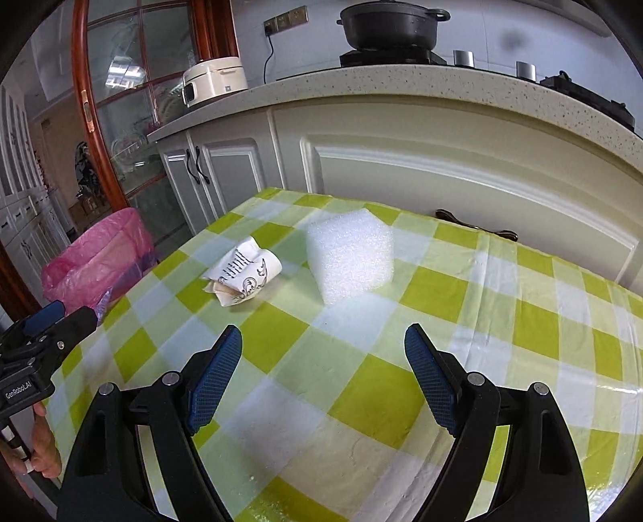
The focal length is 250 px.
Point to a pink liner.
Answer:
(96, 261)

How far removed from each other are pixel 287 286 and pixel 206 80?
37.69 inches

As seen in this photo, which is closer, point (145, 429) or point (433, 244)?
point (145, 429)

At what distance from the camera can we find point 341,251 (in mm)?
190

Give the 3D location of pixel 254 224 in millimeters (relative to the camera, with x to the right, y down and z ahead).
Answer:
(-103, -59, 354)

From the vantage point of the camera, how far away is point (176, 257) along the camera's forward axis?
1.064ft

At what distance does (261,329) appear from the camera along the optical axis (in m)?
0.209

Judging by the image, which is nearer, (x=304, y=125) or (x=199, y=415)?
(x=199, y=415)

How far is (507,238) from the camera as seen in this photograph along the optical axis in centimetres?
26.8

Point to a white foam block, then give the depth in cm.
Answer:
[349,255], 19.2 cm

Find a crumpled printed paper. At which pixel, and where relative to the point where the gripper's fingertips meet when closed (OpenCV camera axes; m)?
(243, 273), offset (-0.070, -0.029, 0.076)

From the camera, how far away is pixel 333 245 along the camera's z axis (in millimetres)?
190

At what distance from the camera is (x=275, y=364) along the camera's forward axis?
181 millimetres

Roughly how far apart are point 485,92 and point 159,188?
1323mm

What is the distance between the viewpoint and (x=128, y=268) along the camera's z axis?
0.283m

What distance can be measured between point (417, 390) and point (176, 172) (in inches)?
39.53

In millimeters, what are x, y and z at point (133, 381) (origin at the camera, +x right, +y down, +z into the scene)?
(-187, 115, 170)

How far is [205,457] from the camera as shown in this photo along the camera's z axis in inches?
4.78

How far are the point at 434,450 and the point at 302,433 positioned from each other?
88 millimetres
